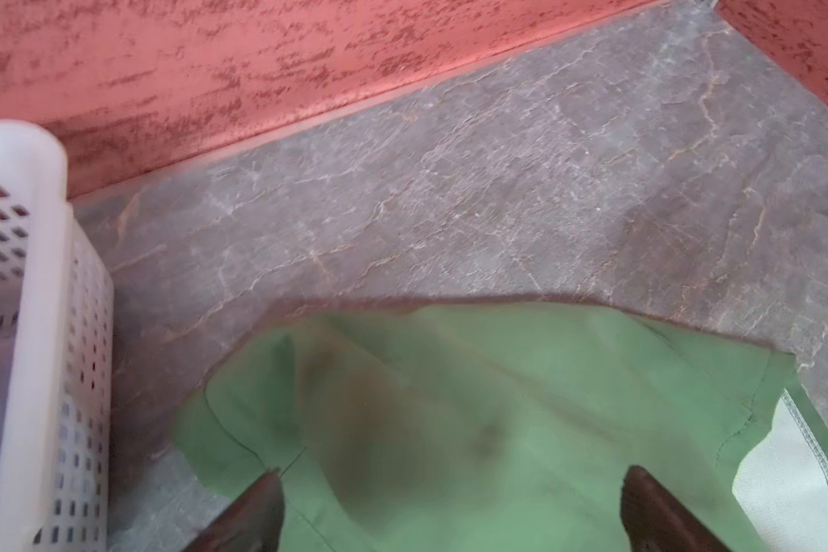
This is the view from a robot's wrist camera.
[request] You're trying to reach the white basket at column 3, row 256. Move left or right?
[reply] left
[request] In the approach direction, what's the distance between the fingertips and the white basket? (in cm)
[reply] 16.5 cm
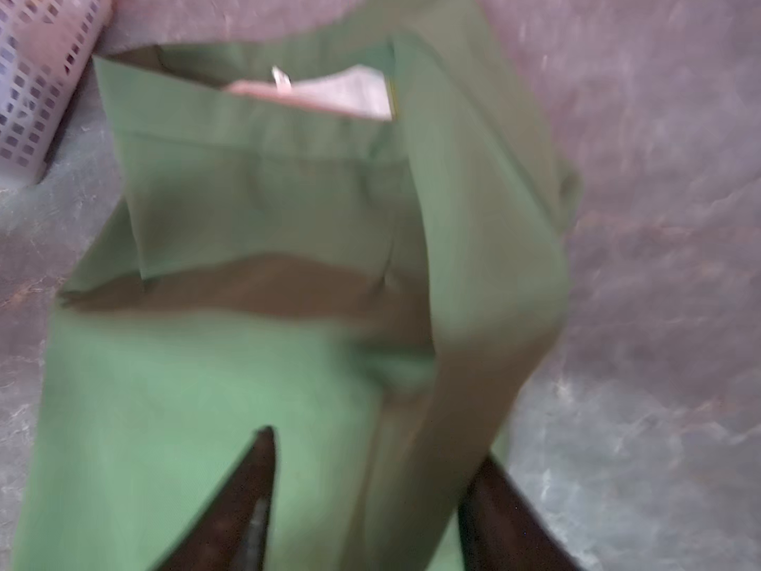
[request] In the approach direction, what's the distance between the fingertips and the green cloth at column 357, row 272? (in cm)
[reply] 9.4 cm
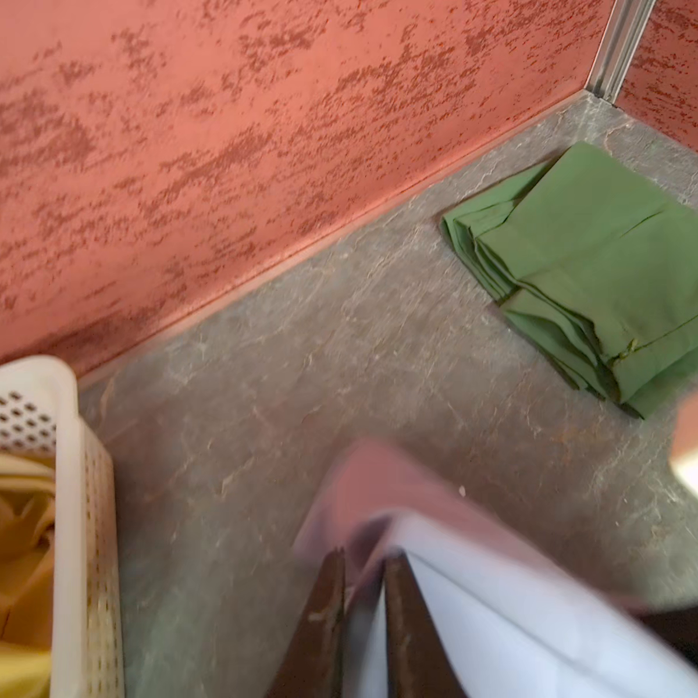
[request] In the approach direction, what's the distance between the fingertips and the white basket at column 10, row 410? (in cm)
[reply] 18.2 cm
